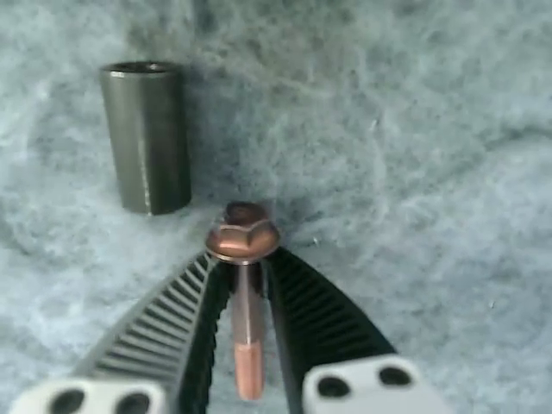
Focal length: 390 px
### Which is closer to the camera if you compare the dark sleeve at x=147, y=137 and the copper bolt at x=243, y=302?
the dark sleeve

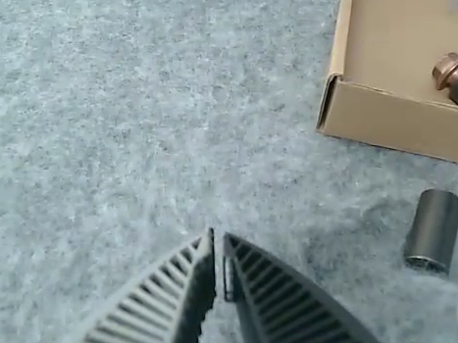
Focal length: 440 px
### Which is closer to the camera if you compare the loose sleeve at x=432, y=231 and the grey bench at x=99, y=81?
the loose sleeve

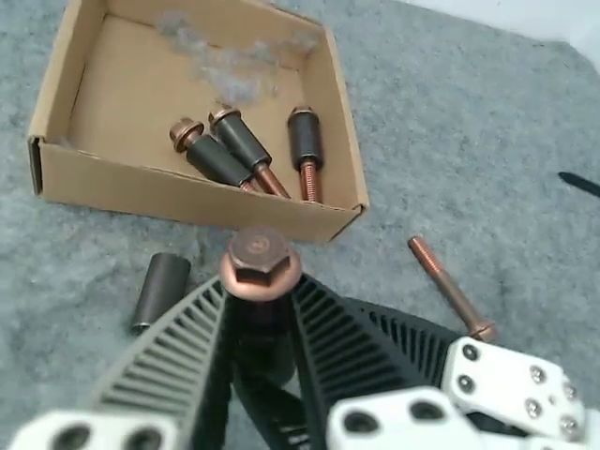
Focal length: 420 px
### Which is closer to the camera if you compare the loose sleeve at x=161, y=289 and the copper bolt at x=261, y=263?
the copper bolt

